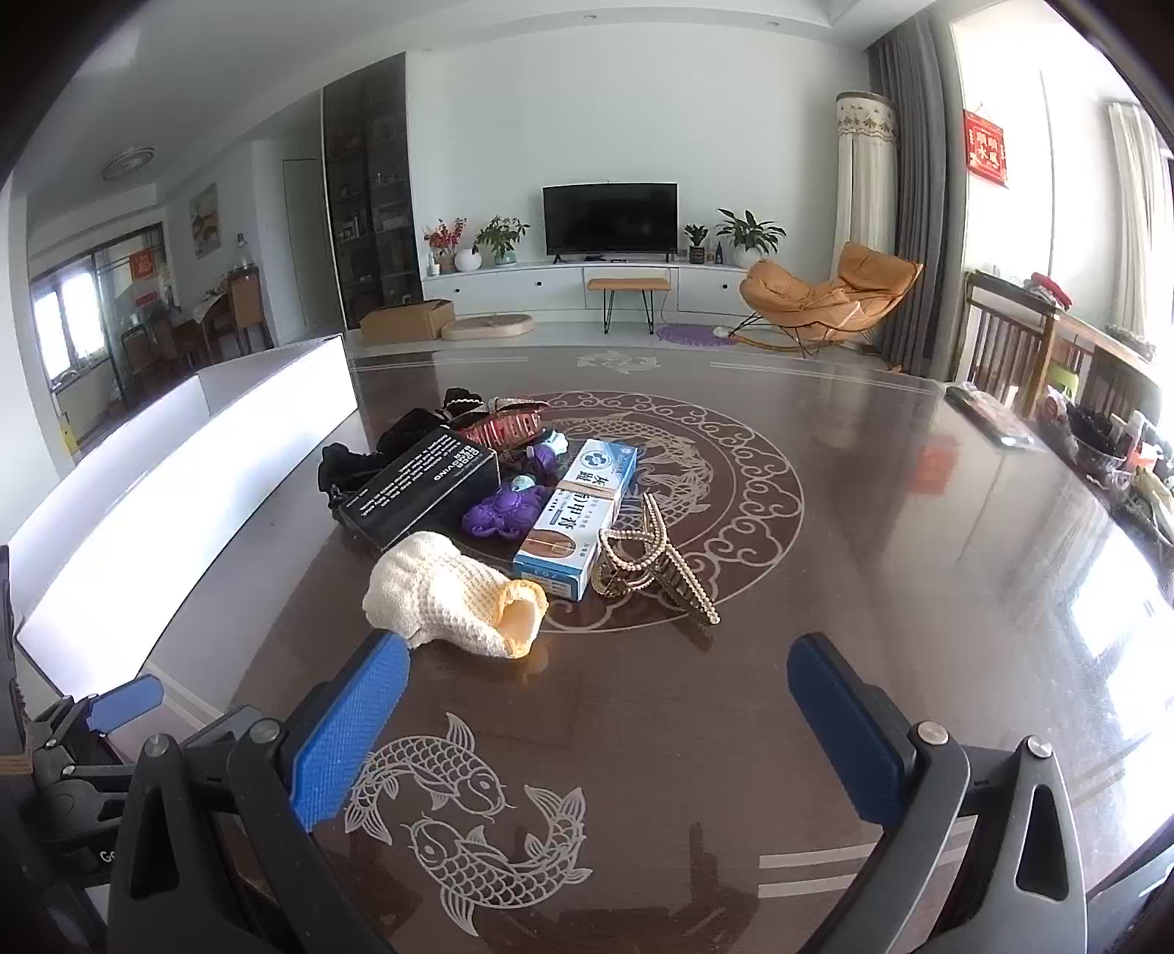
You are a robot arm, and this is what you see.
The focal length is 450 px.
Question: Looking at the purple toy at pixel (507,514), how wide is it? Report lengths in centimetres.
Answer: 5.1 cm

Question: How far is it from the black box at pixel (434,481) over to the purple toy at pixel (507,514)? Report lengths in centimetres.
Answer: 5.6 cm

